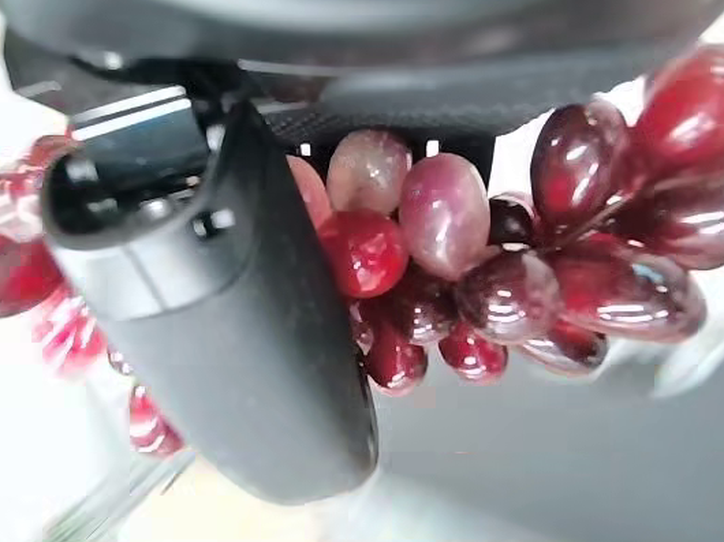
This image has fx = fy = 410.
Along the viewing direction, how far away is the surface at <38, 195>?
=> 5.3cm
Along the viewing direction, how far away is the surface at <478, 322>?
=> 8.6cm
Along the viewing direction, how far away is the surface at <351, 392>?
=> 8.4cm
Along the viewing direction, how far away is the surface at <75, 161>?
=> 5.7cm
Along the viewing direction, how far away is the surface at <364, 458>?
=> 9.2cm
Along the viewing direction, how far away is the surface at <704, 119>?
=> 8.8cm
